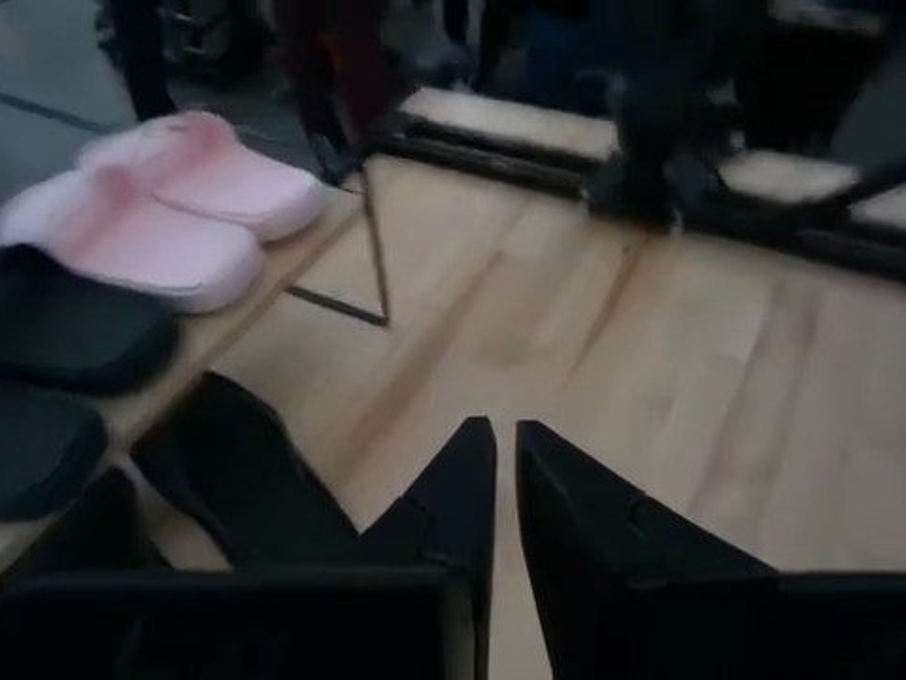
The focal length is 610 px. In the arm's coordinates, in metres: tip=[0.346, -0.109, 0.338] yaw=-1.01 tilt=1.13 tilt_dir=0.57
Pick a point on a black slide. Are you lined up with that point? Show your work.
Black slide: at (51, 329)
Going straight down, the gripper lands: below the picture
Error right in the picture ≈ -0.270 m
Error up in the picture ≈ 0.222 m
Picture right, in the arm's axes = (cos(yaw), sin(yaw)) = (cos(-1.01), sin(-1.01)) = (0.532, -0.847)
Picture up, in the arm's axes = (-sin(yaw), cos(yaw)) = (0.847, 0.532)
Move = error right · picture right + error up · picture up = -0.270 · (0.532, -0.847) + 0.222 · (0.847, 0.532) = (0.044, 0.347) m
Target = tip + move = (0.346, -0.109) + (0.044, 0.347) = (0.390, 0.238) m
Distance to move = √(0.044² + 0.347²) = 0.350 m
Lined up (within 0.02 m)? 0.350 ≥ 0.02, so no
